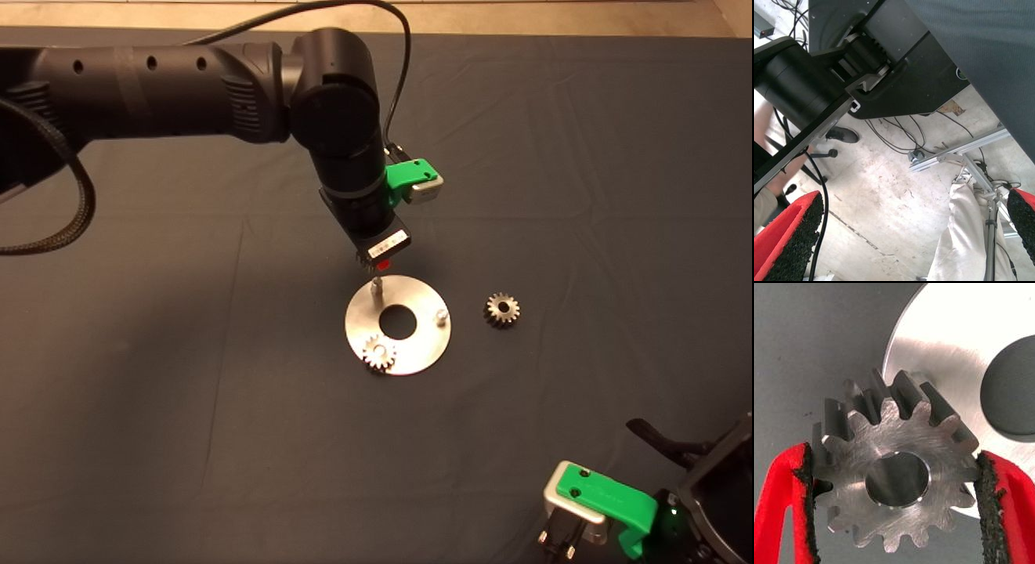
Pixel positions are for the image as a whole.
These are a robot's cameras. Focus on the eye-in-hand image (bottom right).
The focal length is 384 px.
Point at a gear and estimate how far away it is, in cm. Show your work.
Pixel: (895, 473)
Opposite edges: (816, 461), (974, 461)
Size in pixels = 974 - 816 = 158 px
Real size ≈ 3.8 cm
Distance from the camera = focal length · real size / size in pixels = 384 · 3.8 / 158 = 9.2 cm
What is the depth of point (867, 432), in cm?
8.9
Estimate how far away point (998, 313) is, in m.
0.15
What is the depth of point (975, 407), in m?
0.16
